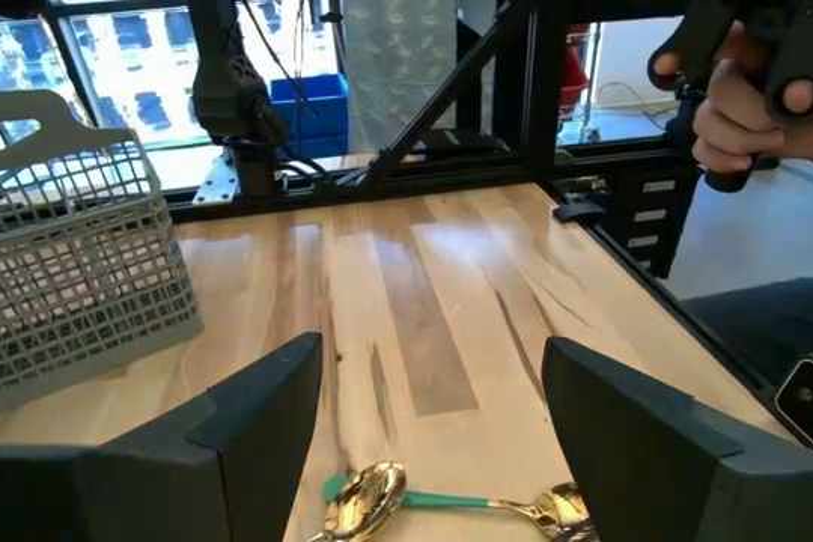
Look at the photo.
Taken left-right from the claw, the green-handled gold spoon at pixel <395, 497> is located 8 millimeters left.
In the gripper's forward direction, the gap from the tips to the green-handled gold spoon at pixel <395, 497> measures 116 millimeters.
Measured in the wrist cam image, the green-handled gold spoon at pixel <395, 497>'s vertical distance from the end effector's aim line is 154 millimeters down.
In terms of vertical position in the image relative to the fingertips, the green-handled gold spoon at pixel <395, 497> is further down.
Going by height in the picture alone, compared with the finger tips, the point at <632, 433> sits lower.
